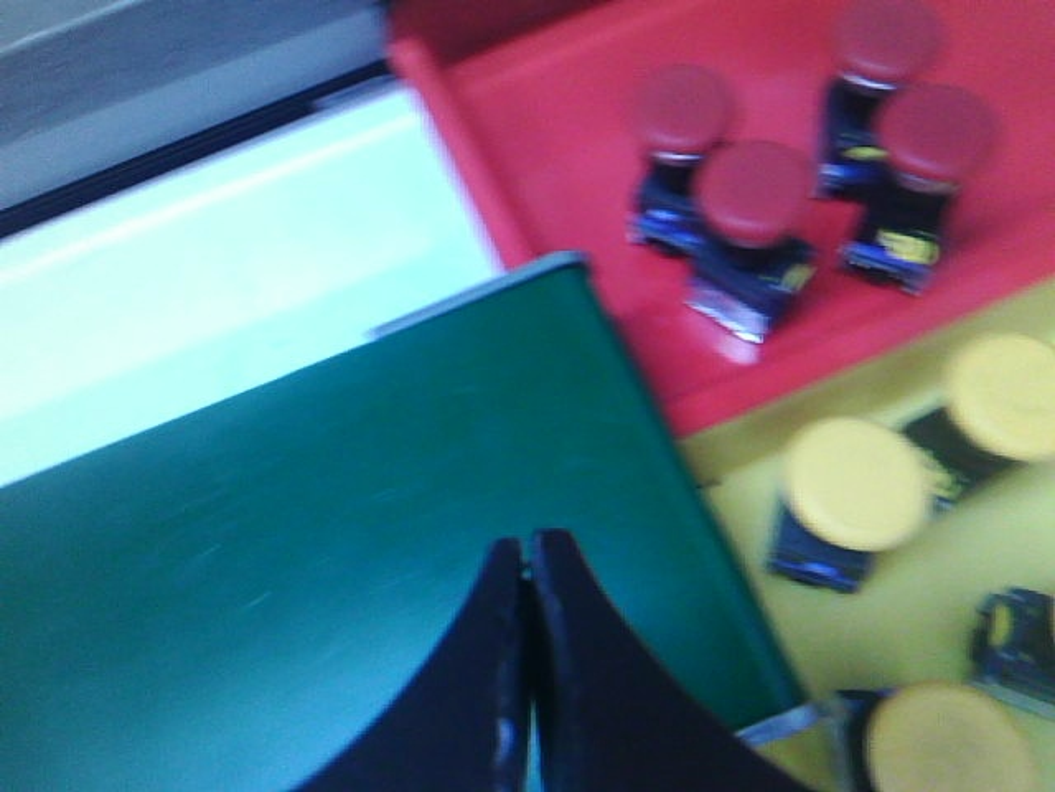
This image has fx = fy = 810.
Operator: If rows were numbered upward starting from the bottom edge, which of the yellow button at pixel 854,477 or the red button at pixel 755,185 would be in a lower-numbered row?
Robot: the yellow button
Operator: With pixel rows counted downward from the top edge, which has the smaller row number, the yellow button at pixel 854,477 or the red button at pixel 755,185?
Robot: the red button
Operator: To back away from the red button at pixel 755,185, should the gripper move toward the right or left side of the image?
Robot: left
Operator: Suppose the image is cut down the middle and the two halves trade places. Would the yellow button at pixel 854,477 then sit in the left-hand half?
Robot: yes
